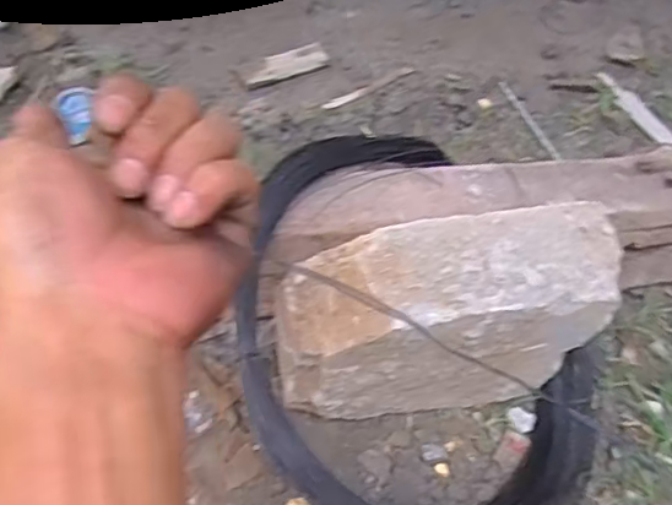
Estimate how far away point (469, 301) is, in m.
0.58
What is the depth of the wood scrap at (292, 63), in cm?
101.6
